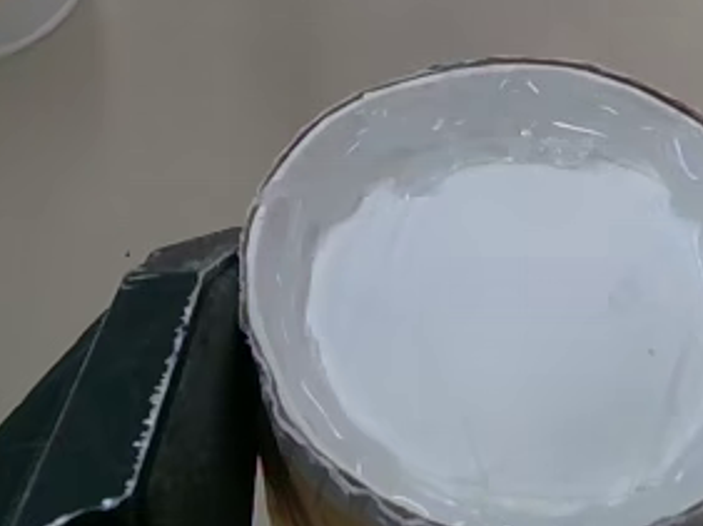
1. How far away does the spot at 395,123 sit from the point where this was shot?
[a] 21.6 cm
[b] 9.9 cm
[c] 47.2 cm
[d] 4.5 cm
b
2. How far away does the spot at 612,43 sit from the point where this was shot?
[a] 24.9 cm
[b] 45.2 cm
a
3. How far away does the spot at 504,365 sit from the point where this was shot?
[a] 8.3 cm
[b] 4.2 cm
[c] 2.1 cm
a
4. How far away does the spot at 140,71 sit from the point where this was shot?
[a] 84.6 cm
[b] 47.0 cm
[c] 26.1 cm
[d] 152.3 cm
c
5. How far away does the spot at 417,430 sit from the point where this was shot?
[a] 8.0 cm
[b] 4.1 cm
[c] 29.8 cm
[d] 15.4 cm
a
6. How far away does the spot at 322,312 sit from the point where this was shot?
[a] 5.9 cm
[b] 12.7 cm
[c] 4.1 cm
[d] 8.7 cm
d
7. What's the camera depth reading for the spot at 482,145?
[a] 18.4 cm
[b] 9.7 cm
b
